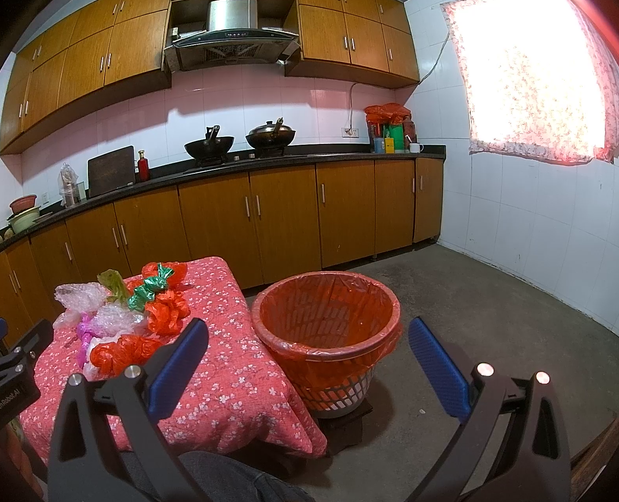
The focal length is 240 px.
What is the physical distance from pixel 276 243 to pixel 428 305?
0.919 metres

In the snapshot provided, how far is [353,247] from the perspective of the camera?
5.202 feet

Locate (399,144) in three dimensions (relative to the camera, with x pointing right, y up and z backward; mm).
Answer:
(770, 916, -1835)

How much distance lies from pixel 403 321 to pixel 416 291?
304mm

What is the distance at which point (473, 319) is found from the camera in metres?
0.996

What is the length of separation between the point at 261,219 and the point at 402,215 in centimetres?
101.5

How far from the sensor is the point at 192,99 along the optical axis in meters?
1.354

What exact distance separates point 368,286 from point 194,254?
1.007 m

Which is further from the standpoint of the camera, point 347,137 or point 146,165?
point 347,137

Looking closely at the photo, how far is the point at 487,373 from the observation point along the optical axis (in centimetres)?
6.3

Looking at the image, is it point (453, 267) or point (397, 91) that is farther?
point (397, 91)

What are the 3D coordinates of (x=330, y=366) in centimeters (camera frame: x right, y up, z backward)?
(3.1, -17.2, -33.0)

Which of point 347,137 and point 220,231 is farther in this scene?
point 347,137

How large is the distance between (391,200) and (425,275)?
21.97 inches

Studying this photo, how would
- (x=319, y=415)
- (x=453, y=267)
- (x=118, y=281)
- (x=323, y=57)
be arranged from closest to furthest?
(x=118, y=281)
(x=319, y=415)
(x=323, y=57)
(x=453, y=267)

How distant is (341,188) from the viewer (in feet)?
4.629

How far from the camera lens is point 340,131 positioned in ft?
6.108

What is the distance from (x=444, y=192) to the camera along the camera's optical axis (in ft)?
5.781

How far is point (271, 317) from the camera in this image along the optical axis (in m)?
0.490

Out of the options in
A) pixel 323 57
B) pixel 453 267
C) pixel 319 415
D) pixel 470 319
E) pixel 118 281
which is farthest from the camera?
pixel 453 267

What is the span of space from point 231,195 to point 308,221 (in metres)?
0.467

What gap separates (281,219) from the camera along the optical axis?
4.362ft

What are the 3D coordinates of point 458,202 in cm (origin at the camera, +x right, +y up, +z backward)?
(119.6, 38.9, -164.4)
